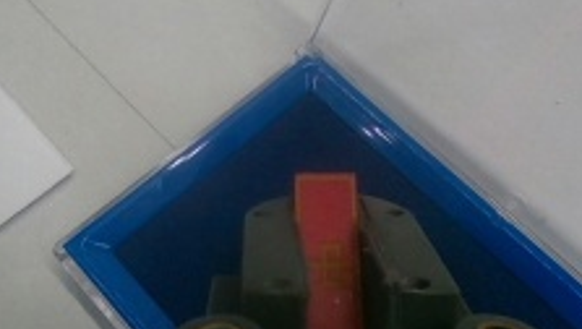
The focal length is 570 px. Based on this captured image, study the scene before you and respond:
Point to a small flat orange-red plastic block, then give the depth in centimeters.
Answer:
(330,275), 9.2 centimeters

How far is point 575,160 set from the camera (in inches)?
6.53

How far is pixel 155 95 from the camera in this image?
0.169 metres

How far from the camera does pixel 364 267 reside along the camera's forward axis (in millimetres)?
90

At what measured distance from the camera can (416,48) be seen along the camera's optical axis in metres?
0.181

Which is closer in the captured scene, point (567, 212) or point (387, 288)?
point (387, 288)

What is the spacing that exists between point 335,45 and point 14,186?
0.338ft

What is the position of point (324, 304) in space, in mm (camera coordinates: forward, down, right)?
(90, 22, 5)

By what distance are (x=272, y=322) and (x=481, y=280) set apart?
7.5 cm

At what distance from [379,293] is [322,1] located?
0.129 meters

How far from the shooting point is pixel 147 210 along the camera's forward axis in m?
0.135

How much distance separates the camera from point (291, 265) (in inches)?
3.27

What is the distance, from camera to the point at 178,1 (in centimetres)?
18.6

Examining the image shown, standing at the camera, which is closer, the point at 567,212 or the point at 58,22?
the point at 567,212

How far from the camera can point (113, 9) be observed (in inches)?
7.20

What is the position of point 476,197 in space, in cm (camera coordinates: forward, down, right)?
(13.9, 0.8, 4.5)

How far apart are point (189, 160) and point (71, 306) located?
0.048 m

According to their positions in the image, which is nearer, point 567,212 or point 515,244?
point 515,244

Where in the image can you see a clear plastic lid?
[567, 69]
